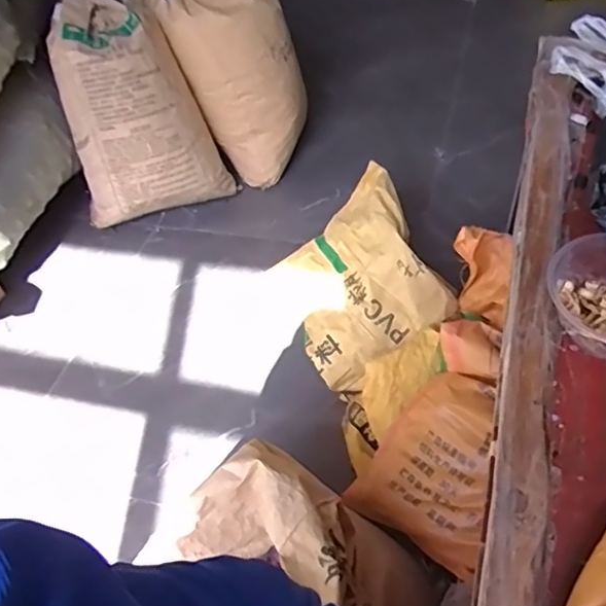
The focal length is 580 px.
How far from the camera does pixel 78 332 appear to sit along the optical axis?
1726 mm

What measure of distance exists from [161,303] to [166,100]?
575 mm

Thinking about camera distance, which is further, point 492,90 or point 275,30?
point 492,90

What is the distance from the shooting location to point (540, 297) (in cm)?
55.8

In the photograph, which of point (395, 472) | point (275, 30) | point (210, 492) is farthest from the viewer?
point (275, 30)

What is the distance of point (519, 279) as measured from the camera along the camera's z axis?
1.900 feet

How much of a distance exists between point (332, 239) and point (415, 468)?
652 mm

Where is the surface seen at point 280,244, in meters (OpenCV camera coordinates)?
(-0.066, -0.175, 1.745)

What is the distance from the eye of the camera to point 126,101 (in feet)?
5.080

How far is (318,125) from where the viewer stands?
1.923m

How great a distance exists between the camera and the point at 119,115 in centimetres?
158.1

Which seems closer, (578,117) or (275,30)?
(578,117)

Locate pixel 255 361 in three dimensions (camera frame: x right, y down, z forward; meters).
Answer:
(-0.116, 0.147, 1.444)

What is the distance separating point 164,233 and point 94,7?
60.7 cm

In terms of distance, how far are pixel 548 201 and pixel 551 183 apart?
34 millimetres

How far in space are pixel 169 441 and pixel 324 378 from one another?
1.234ft

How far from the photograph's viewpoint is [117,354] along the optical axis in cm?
175.5

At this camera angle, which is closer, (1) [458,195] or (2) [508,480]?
(2) [508,480]

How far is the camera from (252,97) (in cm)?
167.0

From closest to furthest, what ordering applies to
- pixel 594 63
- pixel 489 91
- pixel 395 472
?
pixel 594 63 < pixel 395 472 < pixel 489 91

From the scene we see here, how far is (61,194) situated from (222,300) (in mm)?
616

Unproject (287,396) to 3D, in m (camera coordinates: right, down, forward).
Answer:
(-0.033, 0.211, 1.290)

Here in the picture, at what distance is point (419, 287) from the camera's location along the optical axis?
119.0cm
